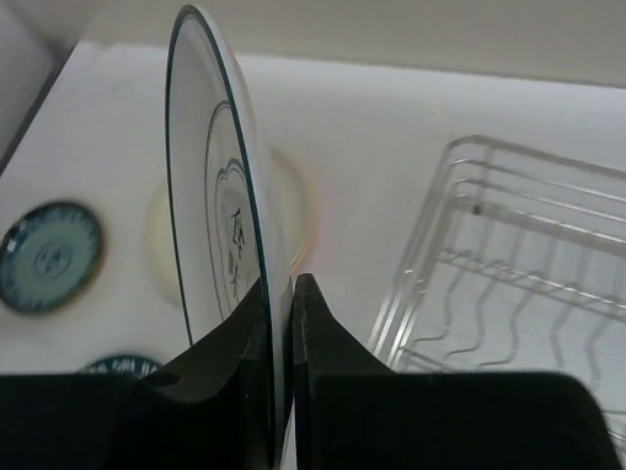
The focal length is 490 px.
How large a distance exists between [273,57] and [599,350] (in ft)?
1.69

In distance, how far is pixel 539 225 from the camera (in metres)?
0.50

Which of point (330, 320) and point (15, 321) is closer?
point (330, 320)

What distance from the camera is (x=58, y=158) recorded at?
67.1 centimetres

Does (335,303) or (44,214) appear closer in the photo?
(335,303)

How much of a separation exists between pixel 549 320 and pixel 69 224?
56.3 cm

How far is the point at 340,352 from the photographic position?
0.284 ft

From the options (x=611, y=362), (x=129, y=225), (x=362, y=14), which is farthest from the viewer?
(x=129, y=225)

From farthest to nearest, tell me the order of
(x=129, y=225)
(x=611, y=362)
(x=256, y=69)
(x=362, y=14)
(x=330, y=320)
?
(x=256, y=69), (x=129, y=225), (x=362, y=14), (x=611, y=362), (x=330, y=320)

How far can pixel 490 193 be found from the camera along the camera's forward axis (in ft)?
1.71

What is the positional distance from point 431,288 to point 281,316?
408mm

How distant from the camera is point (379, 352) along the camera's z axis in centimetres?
48.2

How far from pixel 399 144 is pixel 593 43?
0.721 ft

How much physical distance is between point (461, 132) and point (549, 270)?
0.18m

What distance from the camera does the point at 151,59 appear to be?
0.70m

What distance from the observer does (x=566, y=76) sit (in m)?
0.54

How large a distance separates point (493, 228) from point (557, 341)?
124 millimetres

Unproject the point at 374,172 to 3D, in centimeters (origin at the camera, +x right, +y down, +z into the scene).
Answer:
(7.0, -7.1, 55.8)

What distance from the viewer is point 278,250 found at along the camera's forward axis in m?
0.12

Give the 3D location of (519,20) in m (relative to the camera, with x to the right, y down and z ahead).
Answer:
(0.211, -0.219, 0.490)

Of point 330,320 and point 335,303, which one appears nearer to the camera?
point 330,320

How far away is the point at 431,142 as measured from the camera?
1.830ft

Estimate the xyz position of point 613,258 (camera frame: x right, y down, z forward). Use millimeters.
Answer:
(289, 23, 469)
